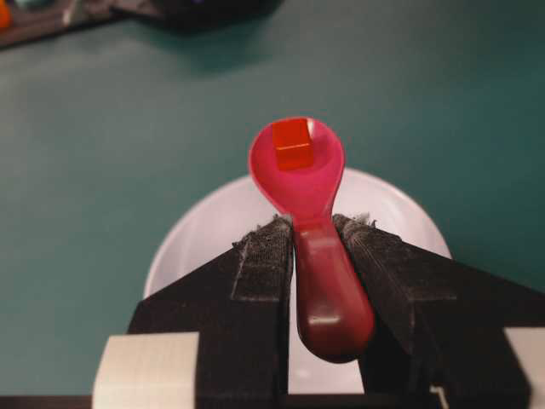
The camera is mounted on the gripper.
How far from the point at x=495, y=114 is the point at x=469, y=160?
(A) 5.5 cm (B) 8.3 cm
(A)

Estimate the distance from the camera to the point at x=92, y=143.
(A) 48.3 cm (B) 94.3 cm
(A)

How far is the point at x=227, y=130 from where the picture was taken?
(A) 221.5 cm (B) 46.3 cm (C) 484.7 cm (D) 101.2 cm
(B)

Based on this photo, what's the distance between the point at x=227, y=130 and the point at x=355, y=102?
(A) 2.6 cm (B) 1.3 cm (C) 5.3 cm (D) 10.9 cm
(D)

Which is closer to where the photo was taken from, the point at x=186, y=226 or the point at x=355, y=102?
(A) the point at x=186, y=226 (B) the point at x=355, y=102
(A)

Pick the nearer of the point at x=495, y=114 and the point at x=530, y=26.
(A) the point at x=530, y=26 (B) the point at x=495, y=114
(B)

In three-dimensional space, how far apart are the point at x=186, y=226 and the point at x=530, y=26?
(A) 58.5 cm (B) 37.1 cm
(B)

